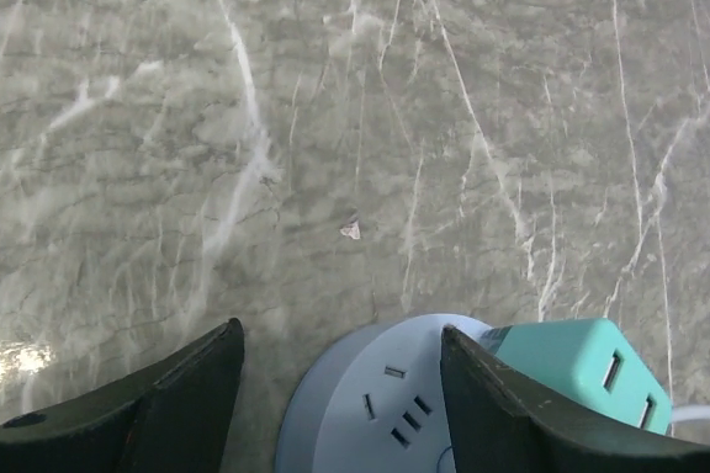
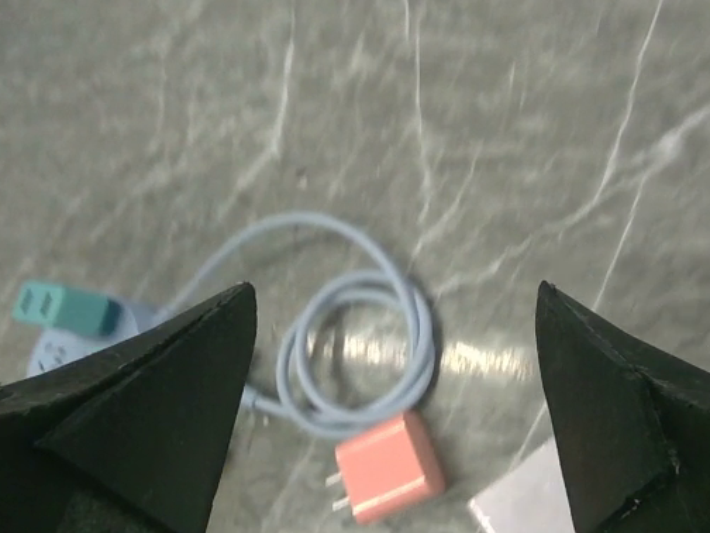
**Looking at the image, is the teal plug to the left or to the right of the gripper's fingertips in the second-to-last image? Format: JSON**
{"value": "right"}

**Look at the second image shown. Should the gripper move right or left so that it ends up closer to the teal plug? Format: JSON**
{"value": "left"}

